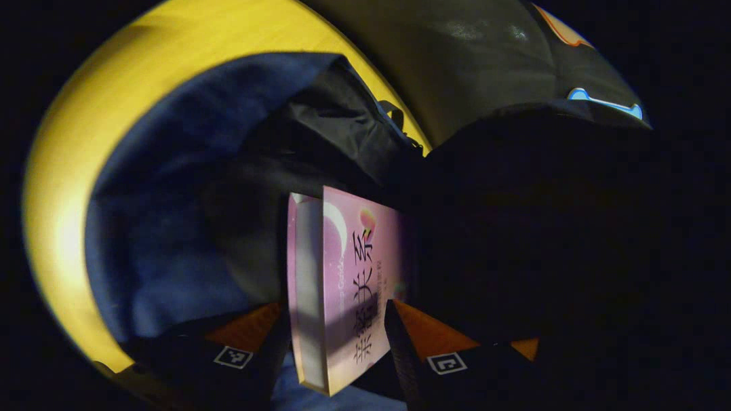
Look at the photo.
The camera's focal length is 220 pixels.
Query: Give the 3D distance separating pixel 273,348 and the pink book at pixel 346,285. Measure in centimeters. Roughly is fine.
Result: 5 centimetres
Query: Pixel 273,348 is how far from the camera (centimeters)? Roughly is fine.
Result: 7 centimetres
Query: Taking depth into account, what's the distance between pixel 420,342 and pixel 273,319 (centimeters)? Roughly is fine.
Result: 8 centimetres
Query: What distance separates pixel 188,275 from pixel 313,261 (centimeters)? Roughly is fine.
Result: 6 centimetres
Query: What distance separates the pink book at pixel 346,285 from the camera (centimeters)? Roughly is fine.
Result: 11 centimetres
Query: Of pixel 184,262 and pixel 273,319, is the latter farther from the camera? Return a boolean.
Result: true
Query: How far is pixel 420,342 from me, looking through this camera (centimeters)? Roughly is fine.
Result: 8 centimetres
Query: Find the distance between pixel 313,261 and the camera. Measure in centimeters. Roughly is fine.
Result: 10 centimetres
